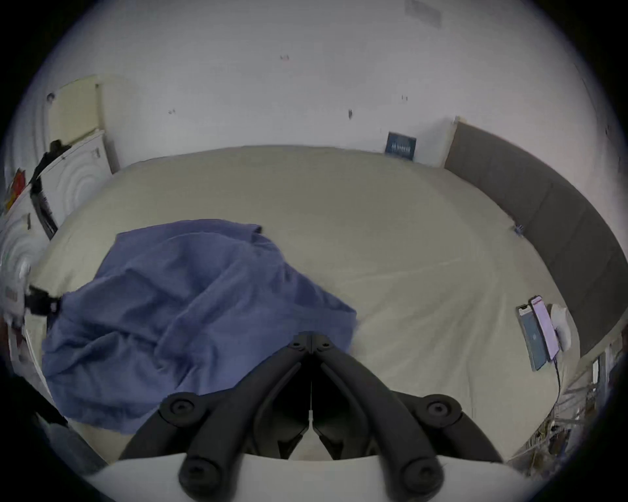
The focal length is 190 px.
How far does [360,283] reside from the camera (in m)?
0.24

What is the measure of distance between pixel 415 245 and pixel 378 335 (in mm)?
188

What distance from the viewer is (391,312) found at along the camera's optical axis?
208mm

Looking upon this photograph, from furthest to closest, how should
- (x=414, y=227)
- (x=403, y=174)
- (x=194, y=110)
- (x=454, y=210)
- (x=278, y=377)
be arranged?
(x=194, y=110)
(x=403, y=174)
(x=454, y=210)
(x=414, y=227)
(x=278, y=377)

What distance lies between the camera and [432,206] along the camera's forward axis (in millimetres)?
423

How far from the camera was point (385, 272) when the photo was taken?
0.829 ft

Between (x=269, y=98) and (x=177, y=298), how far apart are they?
92.1cm

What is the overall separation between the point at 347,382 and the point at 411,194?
520 mm

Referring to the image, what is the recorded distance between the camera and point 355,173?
533 mm

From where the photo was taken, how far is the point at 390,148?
0.85 m

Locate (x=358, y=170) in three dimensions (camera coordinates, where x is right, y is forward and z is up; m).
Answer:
(0.144, 0.560, 0.266)

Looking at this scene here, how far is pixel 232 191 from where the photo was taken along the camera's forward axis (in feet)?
1.30

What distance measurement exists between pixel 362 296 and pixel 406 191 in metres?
0.39

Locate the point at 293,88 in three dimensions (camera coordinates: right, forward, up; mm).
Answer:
(-95, 641, 756)

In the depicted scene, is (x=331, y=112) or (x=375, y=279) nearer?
(x=375, y=279)

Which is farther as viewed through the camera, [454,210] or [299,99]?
[299,99]

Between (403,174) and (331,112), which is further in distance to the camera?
(331,112)

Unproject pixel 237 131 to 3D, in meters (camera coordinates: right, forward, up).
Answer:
(-0.392, 0.770, 0.609)

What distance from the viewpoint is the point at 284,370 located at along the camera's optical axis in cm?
7.0

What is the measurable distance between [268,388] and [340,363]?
33 millimetres

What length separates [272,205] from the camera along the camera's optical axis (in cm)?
35.7

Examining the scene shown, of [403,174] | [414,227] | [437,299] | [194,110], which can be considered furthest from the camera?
[194,110]

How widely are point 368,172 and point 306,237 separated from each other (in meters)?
0.39
